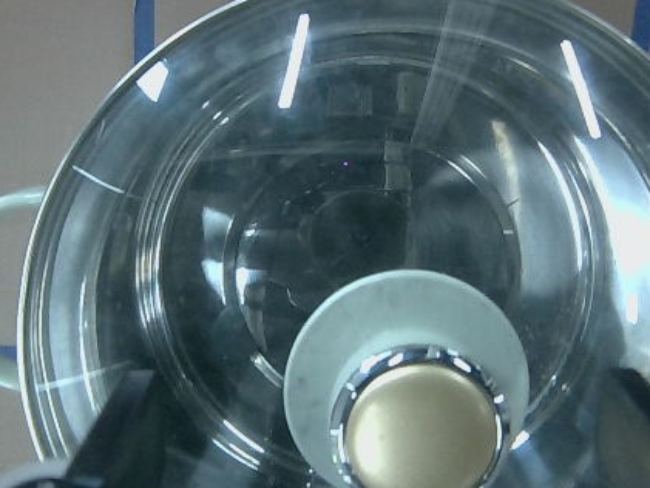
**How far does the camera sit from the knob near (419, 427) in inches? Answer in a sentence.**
Its depth is about 7.0 inches.

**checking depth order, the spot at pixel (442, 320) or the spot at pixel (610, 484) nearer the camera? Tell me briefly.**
The spot at pixel (610, 484), it seems.

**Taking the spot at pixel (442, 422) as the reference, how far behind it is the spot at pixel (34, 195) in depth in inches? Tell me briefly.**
Estimated 2.4 inches.

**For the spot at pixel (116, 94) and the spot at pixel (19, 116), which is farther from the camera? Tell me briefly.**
Farther: the spot at pixel (19, 116)

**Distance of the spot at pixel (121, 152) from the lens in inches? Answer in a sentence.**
The depth is 9.4 inches.

